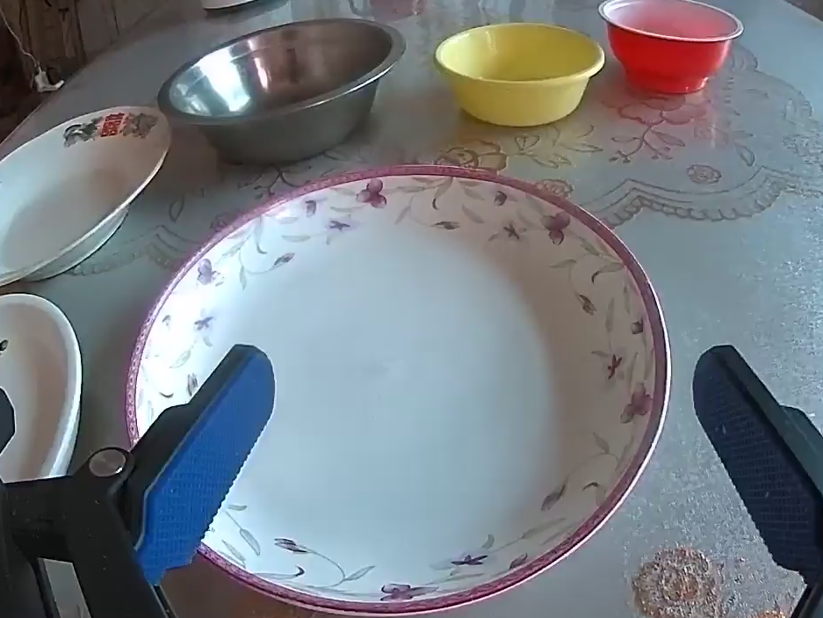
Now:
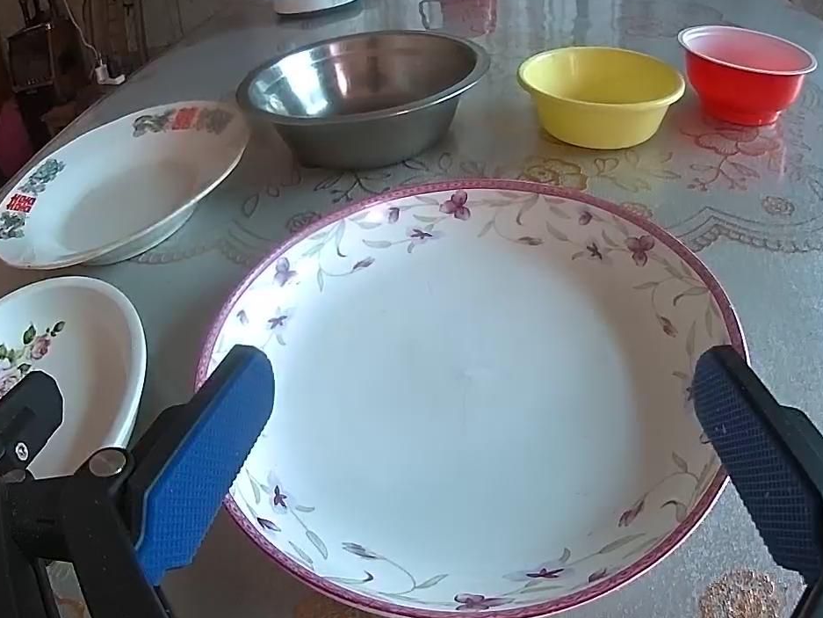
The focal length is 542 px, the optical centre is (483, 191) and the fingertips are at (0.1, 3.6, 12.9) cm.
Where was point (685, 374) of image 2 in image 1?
[604, 352]
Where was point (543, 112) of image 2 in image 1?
[461, 93]
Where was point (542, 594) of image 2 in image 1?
[468, 581]
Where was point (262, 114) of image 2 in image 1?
[183, 116]
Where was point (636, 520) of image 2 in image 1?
[558, 504]
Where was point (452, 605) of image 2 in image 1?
[380, 595]
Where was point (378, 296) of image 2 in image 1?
[298, 291]
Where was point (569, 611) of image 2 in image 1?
[497, 596]
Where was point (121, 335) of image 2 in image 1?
[58, 349]
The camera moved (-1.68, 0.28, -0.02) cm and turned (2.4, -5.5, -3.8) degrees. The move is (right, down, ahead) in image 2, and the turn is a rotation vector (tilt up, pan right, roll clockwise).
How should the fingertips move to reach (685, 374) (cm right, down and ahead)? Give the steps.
Same point in image 1: (604, 352)
Lens distortion: too large to triangulate
Depth by eye: about 18.7 cm
Right of the camera: about 7.7 cm
Down from the camera: about 6.9 cm
Offset = (right, down, depth) - fingertips = (7.7, 6.9, 18.7) - (0.1, 3.6, 12.9) = (7.6, 3.3, 5.8) cm
Is that point where the fingertips would close? no
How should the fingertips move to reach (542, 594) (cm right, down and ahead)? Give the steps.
Same point in image 1: (468, 581)
Lens distortion: too large to triangulate
Depth by eye: about 11.3 cm
Right of the camera: about 1.6 cm
Down from the camera: about 10.6 cm
Offset = (right, down, depth) - fingertips = (1.6, 10.6, 11.3) - (0.1, 3.6, 12.9) = (1.5, 7.0, -1.6) cm
Is that point where the fingertips would close? no
